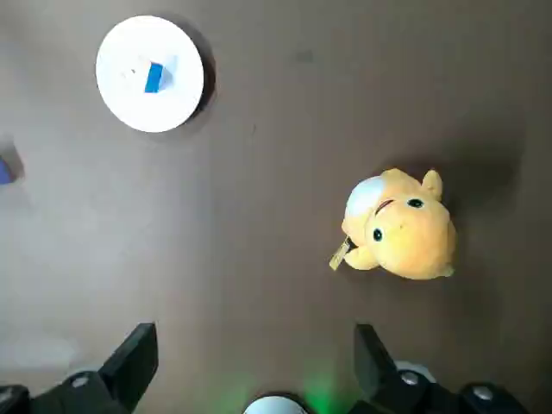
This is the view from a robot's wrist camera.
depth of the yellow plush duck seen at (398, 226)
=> 40.3 cm
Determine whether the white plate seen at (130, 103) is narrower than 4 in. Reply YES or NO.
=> NO
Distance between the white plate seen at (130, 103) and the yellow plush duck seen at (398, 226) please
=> 48.4 cm
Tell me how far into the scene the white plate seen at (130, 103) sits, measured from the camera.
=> 57.9 cm
